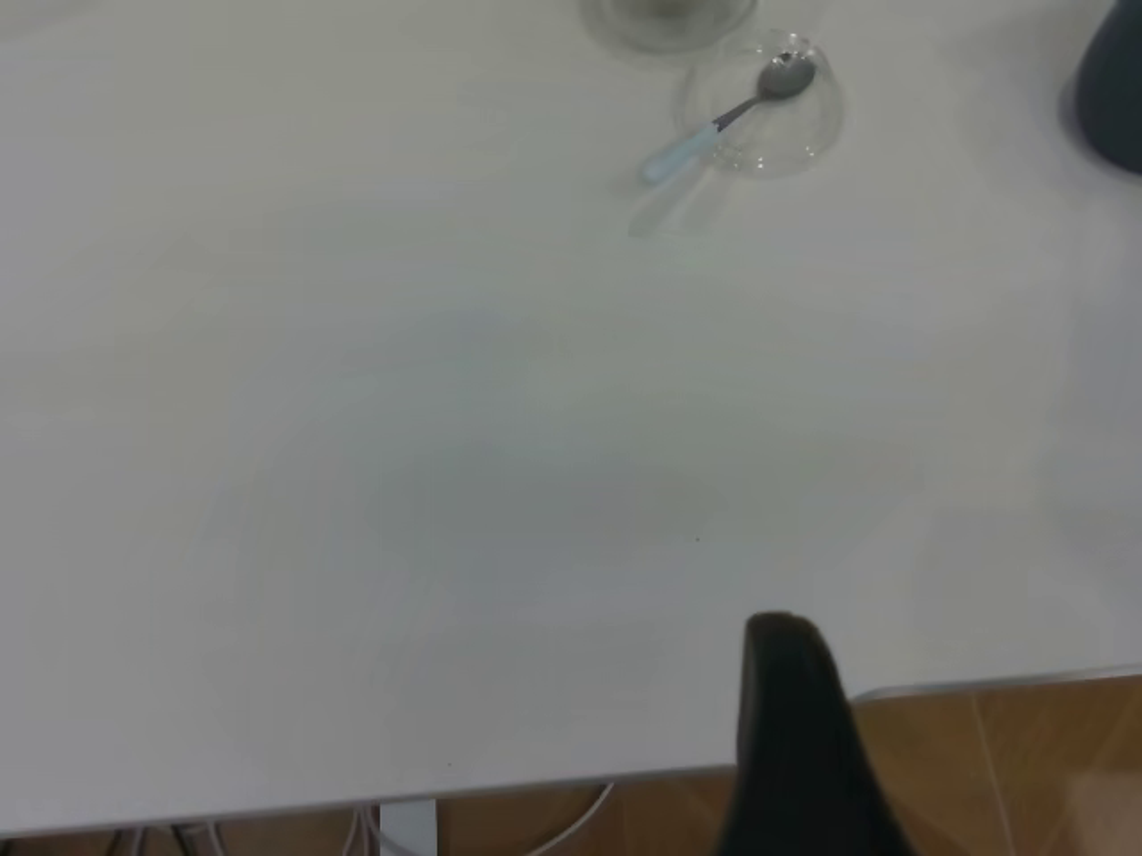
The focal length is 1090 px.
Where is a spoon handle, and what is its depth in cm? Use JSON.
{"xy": [675, 156], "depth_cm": 57.6}
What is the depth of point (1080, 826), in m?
1.166
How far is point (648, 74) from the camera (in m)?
0.604
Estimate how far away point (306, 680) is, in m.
0.469
